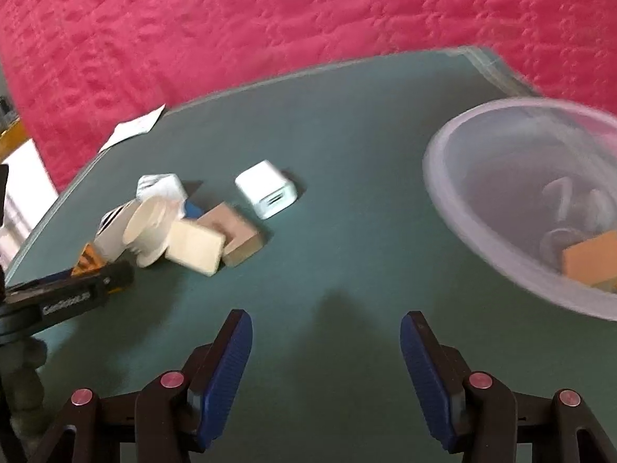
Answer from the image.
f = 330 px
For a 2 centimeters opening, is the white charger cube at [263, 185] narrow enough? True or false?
False.
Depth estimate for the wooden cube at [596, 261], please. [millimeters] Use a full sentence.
In this image, the depth of the wooden cube at [596, 261] is roughly 126 millimeters.
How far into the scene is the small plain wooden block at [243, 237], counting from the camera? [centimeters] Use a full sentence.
The z-distance from the camera to the small plain wooden block at [243, 237] is 21.6 centimeters.
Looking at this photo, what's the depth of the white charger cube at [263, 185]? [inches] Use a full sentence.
The camera is separated from the white charger cube at [263, 185] by 9.6 inches.
